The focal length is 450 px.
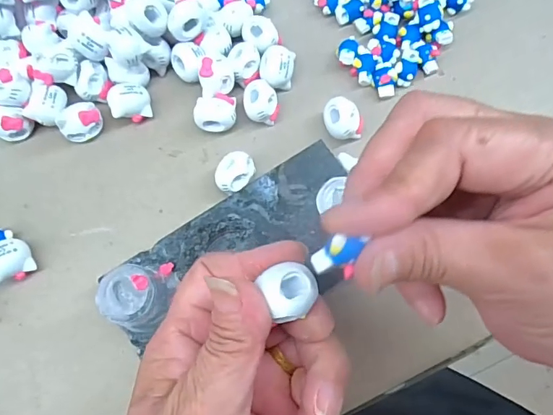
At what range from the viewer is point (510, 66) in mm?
305

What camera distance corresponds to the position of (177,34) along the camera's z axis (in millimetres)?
281

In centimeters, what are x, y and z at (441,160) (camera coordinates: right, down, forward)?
(4.8, -1.4, 13.4)

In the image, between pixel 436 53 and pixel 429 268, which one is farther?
pixel 436 53

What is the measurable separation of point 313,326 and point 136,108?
183mm

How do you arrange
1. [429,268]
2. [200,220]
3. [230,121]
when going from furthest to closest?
[230,121]
[200,220]
[429,268]

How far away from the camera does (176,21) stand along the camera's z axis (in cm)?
27.9

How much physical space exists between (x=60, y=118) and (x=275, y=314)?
19.4 centimetres

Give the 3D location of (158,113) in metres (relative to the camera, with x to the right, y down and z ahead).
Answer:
(-0.077, -0.061, 0.292)

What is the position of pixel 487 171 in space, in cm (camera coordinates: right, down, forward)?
(6.1, -1.0, 13.3)

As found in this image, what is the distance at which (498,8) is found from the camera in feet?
1.045

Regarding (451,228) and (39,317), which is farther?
(39,317)

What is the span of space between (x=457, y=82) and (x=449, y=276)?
0.651 ft

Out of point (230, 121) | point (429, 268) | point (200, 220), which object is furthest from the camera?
point (230, 121)

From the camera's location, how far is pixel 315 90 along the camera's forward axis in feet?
0.989

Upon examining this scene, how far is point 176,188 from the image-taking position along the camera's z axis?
10.94 inches

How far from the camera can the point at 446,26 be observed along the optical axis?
0.980 feet

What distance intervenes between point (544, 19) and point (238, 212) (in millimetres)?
254

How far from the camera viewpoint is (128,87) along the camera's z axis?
27.6cm

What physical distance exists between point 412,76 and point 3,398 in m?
0.300

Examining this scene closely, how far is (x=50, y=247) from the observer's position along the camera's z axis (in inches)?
10.33

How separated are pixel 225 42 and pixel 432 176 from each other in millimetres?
206
